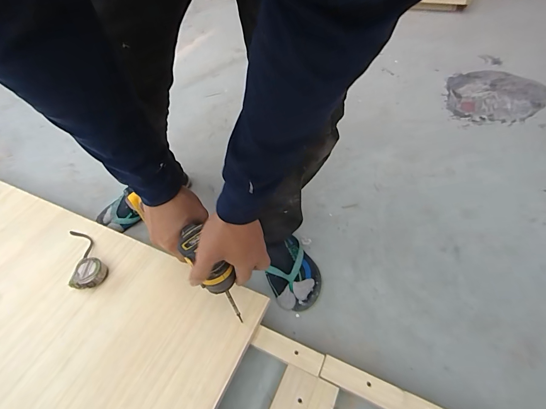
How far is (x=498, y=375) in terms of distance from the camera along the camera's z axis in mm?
571

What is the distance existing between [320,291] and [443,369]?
0.26 meters

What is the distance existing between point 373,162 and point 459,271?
39.1 centimetres

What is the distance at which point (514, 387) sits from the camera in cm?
55.7

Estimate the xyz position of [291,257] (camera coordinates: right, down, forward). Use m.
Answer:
(0.040, 0.120, 0.717)

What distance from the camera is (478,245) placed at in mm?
744

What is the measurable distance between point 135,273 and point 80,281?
10.3 cm

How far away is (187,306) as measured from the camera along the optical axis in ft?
1.98

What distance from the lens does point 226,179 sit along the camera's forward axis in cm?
36.7

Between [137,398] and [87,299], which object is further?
[87,299]

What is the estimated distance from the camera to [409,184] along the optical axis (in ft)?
2.87

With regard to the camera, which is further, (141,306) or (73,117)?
(141,306)

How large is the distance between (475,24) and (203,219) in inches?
76.27

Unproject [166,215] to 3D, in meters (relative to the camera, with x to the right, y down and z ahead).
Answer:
(-0.151, 0.015, 0.447)

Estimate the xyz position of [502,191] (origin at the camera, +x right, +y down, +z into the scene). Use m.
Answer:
(0.591, -0.032, 0.842)

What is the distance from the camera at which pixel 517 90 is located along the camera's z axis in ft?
3.65

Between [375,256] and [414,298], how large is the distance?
0.12 metres

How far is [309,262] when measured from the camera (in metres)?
0.73

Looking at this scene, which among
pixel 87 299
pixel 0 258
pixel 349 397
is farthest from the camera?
pixel 0 258

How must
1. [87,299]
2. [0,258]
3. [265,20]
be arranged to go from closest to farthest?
[265,20] → [87,299] → [0,258]

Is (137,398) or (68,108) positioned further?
(137,398)

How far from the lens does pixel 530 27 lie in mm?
1575

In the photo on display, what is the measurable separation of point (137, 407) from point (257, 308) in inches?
9.86
